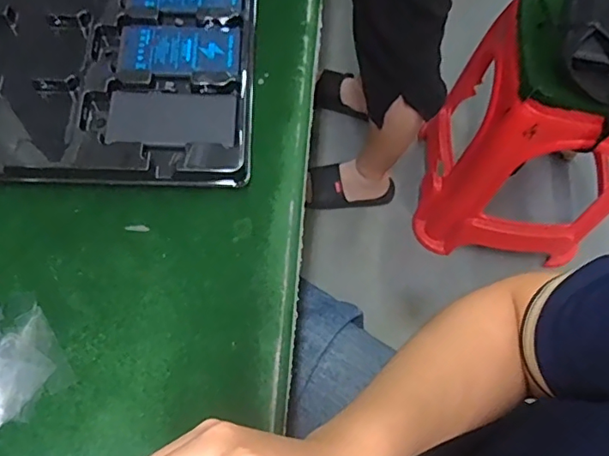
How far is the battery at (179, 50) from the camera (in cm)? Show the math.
Endpoints: (120, 48), (239, 54)
True size ≈ 8.7 cm
Size in pixels = √((239 - 120)² + (54 - 48)²) = 119 px
Focal length ≈ 520 px
Depth = focal length × true size / size in pixels = 520 × 8.7 / 119 = 38.0 cm
